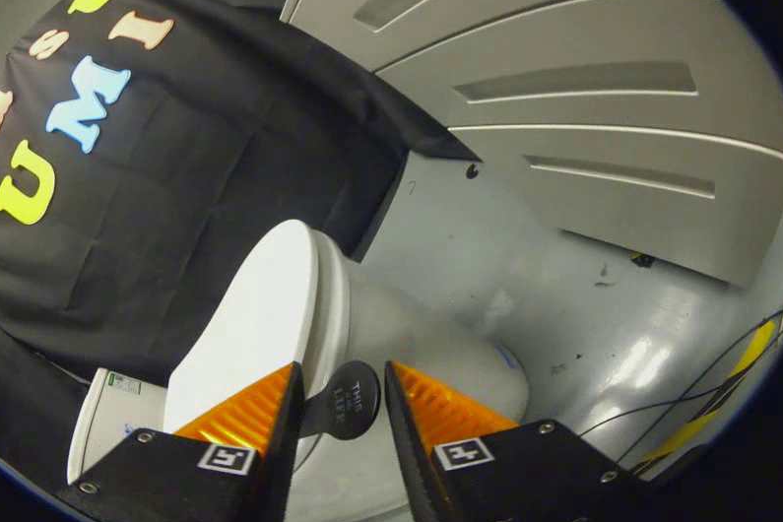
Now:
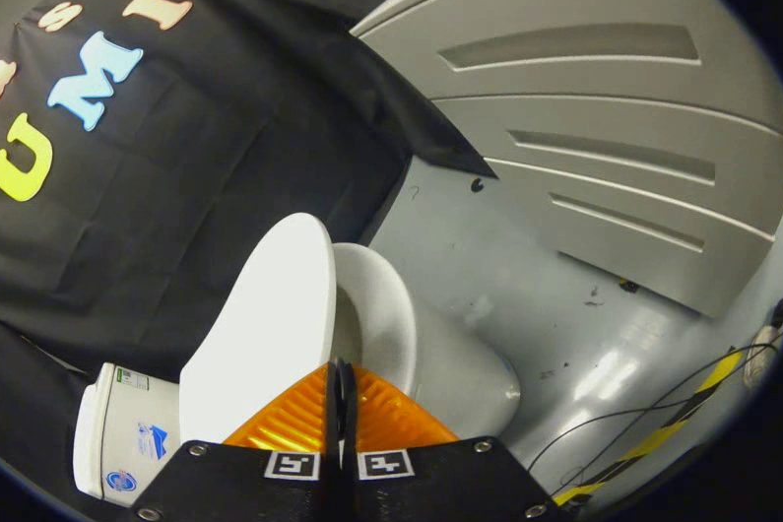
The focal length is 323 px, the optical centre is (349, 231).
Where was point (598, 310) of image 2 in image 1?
[610, 291]
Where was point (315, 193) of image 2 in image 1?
[310, 198]
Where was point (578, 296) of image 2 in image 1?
[587, 278]
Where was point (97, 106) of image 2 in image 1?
[92, 129]
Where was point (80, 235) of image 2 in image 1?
[85, 253]
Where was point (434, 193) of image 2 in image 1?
[431, 185]
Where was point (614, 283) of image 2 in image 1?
[625, 258]
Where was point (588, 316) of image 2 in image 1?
[599, 299]
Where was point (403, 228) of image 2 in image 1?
[402, 225]
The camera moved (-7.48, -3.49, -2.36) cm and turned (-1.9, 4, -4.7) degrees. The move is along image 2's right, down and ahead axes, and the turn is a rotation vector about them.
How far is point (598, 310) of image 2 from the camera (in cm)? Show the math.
In image 1: (610, 291)
Lens distortion: too large to triangulate
Estimated depth ≈ 45.7 cm
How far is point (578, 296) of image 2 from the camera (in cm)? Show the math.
In image 1: (587, 278)
Lens distortion: too large to triangulate
Estimated depth ≈ 50.7 cm
